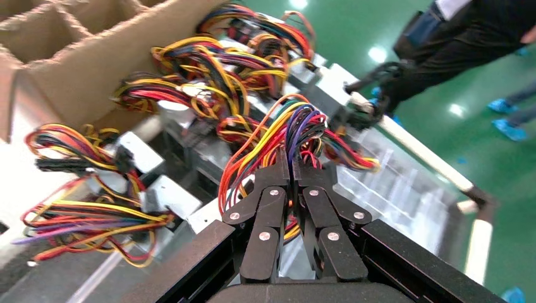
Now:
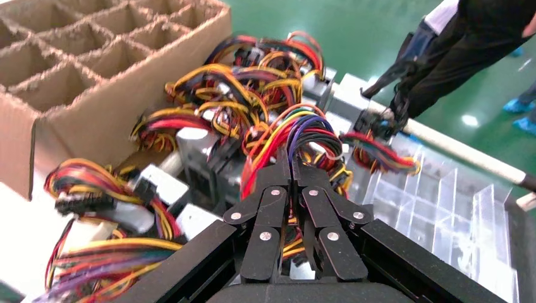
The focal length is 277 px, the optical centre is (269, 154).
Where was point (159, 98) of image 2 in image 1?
[146, 59]
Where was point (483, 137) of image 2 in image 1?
[462, 130]
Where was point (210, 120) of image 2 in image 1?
[191, 97]
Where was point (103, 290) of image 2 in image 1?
[78, 243]
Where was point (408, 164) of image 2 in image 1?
[367, 165]
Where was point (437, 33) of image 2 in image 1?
[445, 17]
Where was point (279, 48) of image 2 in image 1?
[271, 30]
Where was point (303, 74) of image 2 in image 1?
[291, 59]
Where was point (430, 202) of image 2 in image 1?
[384, 196]
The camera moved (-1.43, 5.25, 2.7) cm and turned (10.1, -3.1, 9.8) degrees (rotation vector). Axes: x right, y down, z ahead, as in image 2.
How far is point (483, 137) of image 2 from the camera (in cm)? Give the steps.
Match in image 1: (462, 130)
Lens distortion: small
Corrected for the turn = (462, 130) rotated by (-10.1, 3.1, -9.8) degrees = (480, 144)
Shift in y = 144 - 137 = 7 px, too small to triangulate
Depth: about 209.2 cm
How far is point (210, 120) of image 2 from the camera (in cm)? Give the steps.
Match in image 1: (191, 97)
Lens distortion: small
Corrected for the turn = (191, 97) rotated by (-10.1, 3.1, -9.8) degrees = (204, 159)
Shift in y = 159 - 120 = 39 px
Pixels from centre = 159 - 154 = 5 px
Depth = (focal length * move down - pixels from centre * move ahead) / shift = (277 * 5.25 - 5 * 2.7) / 39 = (1454.25 - 13.5) / 39 = 1440.75 / 39 = 36.9 cm
